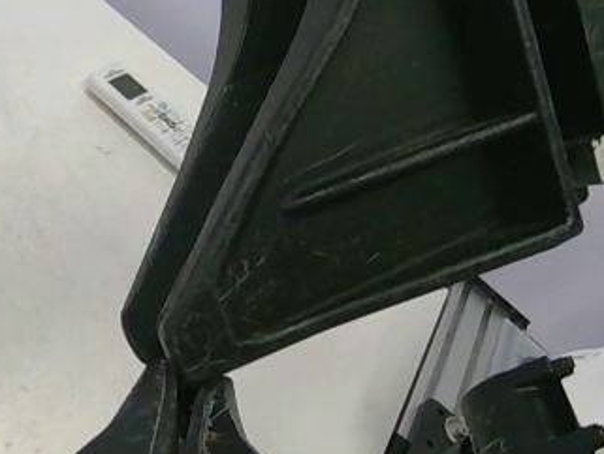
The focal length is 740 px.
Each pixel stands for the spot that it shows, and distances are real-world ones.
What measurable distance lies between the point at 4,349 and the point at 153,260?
1.011 feet

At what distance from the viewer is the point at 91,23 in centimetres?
69.8

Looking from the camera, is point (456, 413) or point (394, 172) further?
point (456, 413)

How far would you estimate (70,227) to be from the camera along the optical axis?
1.689 ft

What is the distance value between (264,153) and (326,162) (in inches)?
0.47

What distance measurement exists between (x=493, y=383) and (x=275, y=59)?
352 millimetres

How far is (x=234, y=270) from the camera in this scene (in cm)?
13.2

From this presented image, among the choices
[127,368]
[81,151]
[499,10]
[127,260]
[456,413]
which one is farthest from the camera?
[456,413]

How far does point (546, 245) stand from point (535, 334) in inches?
26.66

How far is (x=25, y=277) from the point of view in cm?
46.3

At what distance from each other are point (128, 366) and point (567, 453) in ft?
0.870

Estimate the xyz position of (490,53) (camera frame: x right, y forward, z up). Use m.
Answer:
(0.034, 0.143, 0.031)

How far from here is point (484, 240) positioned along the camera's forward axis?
146mm

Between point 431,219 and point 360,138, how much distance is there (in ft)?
0.069

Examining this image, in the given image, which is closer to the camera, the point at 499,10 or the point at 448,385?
the point at 499,10

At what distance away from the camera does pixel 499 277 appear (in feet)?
2.537

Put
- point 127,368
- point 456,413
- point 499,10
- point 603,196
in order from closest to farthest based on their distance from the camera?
point 499,10 → point 127,368 → point 456,413 → point 603,196

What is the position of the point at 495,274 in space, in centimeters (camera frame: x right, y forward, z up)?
(19.4, 77.5, -4.9)

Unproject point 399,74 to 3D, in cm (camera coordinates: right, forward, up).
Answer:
(1.8, 14.3, 2.8)

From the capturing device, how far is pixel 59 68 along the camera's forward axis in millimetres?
625

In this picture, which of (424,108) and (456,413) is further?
(456,413)

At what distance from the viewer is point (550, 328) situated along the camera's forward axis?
77.6 centimetres

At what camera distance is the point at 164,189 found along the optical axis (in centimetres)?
60.3
